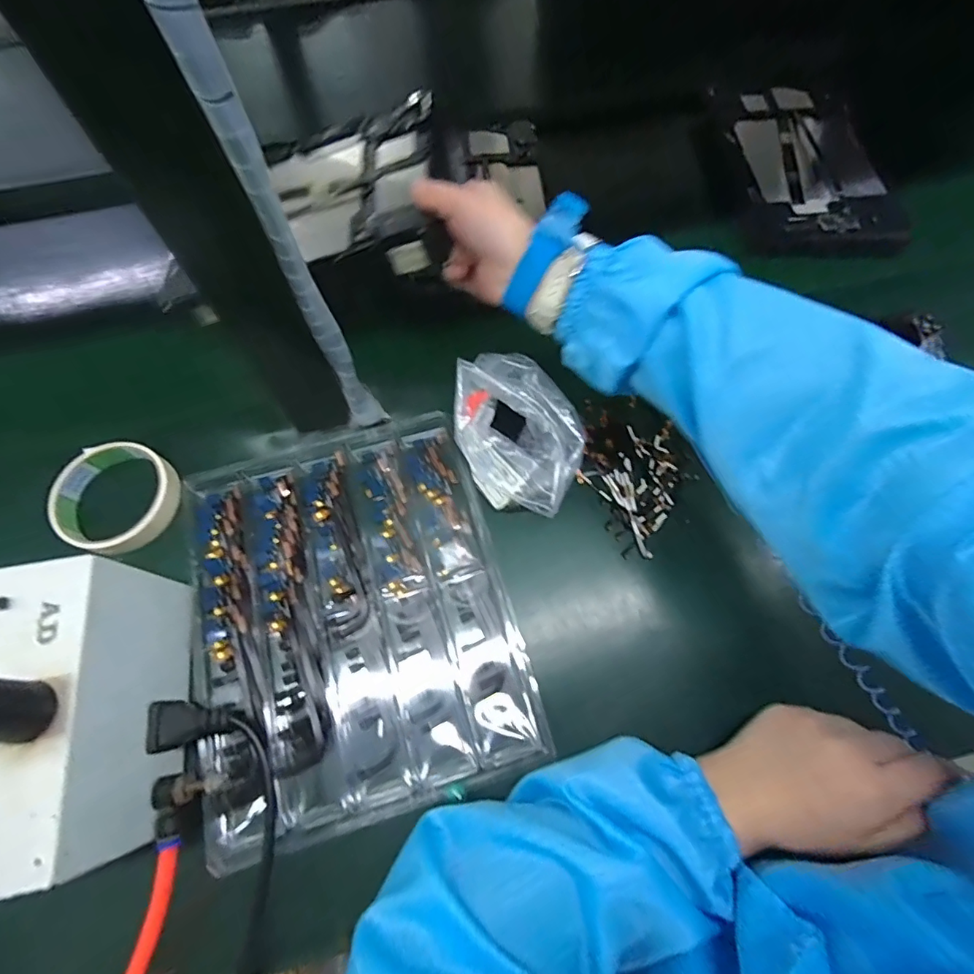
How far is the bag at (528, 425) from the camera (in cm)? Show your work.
Opposite edges: (516, 353), (516, 507)
Physical size ≈ 11.9 cm
Apparent size = 507 − 353 = 154 px
Focal length ≈ 490 px
Distance from the camera = focal length × physical size ÷ apparent size = 490 × 11.9 ÷ 154 = 37.9 cm
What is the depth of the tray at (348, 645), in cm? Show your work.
Opposite edges: (269, 457), (386, 821)
Physical size ≈ 27.9 cm
Apparent size = √((386 − 269)² + (821 − 457)²) = 382 px
Distance from the camera = focal length × physical size ÷ apparent size = 490 × 27.9 ÷ 382 = 35.8 cm
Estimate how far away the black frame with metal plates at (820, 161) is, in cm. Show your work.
Opposite edges: (723, 199), (898, 199)
Physical size ≈ 19.0 cm
Apparent size = 898 − 723 = 175 px
Distance from the camera = focal length × physical size ÷ apparent size = 490 × 19.0 ÷ 175 = 53.2 cm
